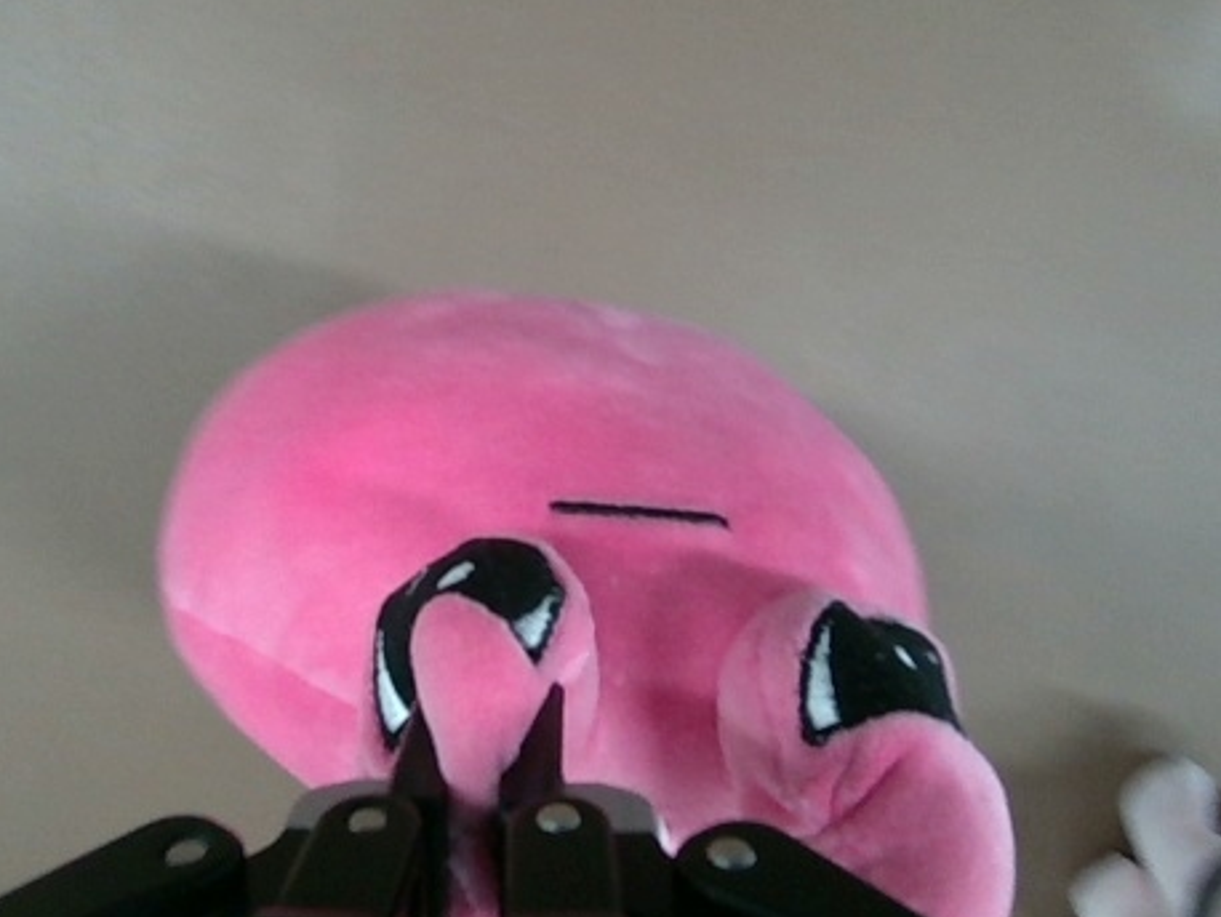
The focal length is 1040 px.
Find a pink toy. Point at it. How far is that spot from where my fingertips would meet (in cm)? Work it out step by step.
Where the fingertips would meet: at (487, 780), depth ~ 16.4 cm
Pink toy: at (465, 505), depth ~ 20.1 cm
Ahead = object depth - fingertip depth = 20.1 - 16.4 = 3.7 cm
Right of the fingertips ~ -0.7 cm
Down from the fingertips ~ -4.0 cm
Total distance = sqrt(ahead**2 + right**2 + down**2) = sqrt(3.7**2 + (-0.7)**2 + (-4.0)**2) = 5.5 cm
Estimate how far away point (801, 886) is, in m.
0.104
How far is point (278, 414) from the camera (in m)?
0.225
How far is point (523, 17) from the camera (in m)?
0.435
